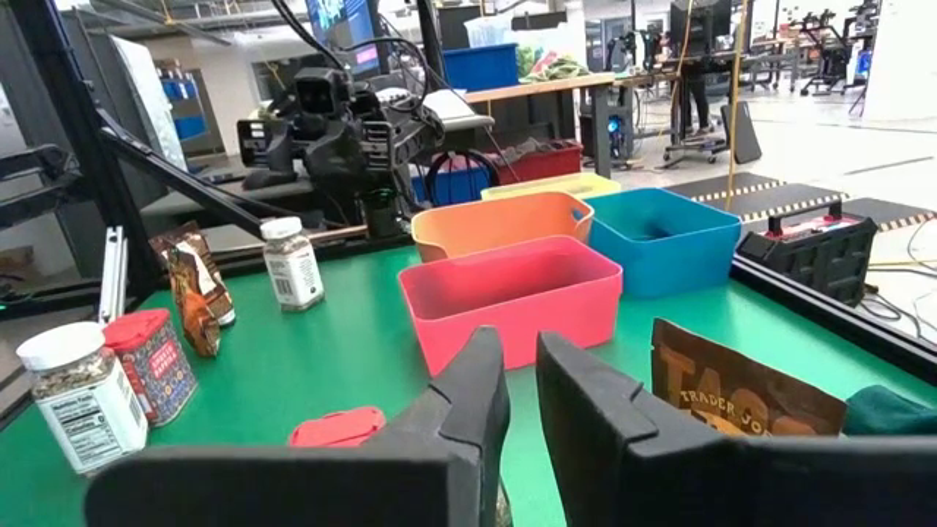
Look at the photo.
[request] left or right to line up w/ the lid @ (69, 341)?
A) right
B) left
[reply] B
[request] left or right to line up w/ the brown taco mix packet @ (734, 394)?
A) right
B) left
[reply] A
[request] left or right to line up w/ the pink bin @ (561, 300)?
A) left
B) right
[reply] B
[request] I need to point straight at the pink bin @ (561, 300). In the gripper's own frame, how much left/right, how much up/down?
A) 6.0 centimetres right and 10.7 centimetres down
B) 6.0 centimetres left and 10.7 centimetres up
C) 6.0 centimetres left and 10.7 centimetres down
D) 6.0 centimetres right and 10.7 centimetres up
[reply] A
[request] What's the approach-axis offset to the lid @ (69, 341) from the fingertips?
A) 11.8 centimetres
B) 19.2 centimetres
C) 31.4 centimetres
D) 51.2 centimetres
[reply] B
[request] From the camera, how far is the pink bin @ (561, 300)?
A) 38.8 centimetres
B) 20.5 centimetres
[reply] A
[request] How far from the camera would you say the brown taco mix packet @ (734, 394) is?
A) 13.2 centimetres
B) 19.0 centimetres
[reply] B
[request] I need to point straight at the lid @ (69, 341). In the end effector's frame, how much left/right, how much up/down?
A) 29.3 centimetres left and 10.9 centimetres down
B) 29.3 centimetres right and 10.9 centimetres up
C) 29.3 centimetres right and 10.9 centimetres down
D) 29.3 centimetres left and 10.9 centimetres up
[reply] A
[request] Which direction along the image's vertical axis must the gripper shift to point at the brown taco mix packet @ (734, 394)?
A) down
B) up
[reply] A
